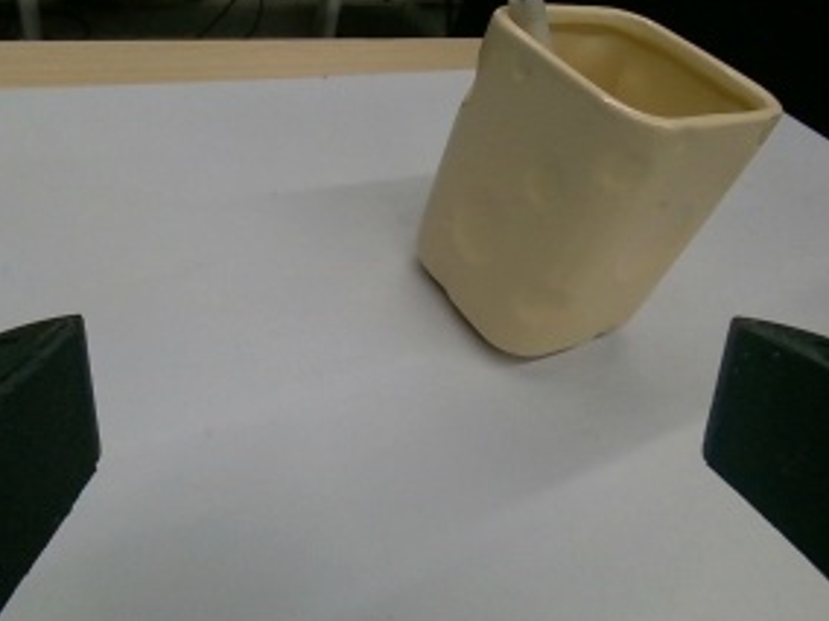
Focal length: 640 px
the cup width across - 10 centimeters
